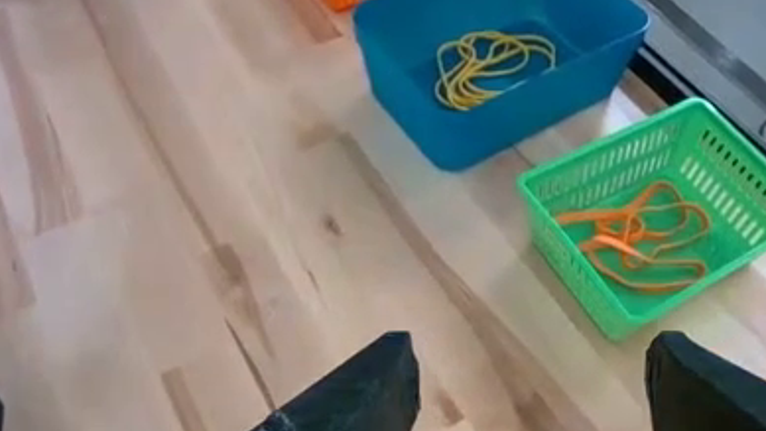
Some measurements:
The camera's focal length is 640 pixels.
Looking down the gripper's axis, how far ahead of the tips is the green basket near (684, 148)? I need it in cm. 34.5 centimetres
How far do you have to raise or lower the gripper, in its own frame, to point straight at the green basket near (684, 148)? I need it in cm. down 3.2 centimetres
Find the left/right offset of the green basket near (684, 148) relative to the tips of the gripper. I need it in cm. right 13.0 centimetres
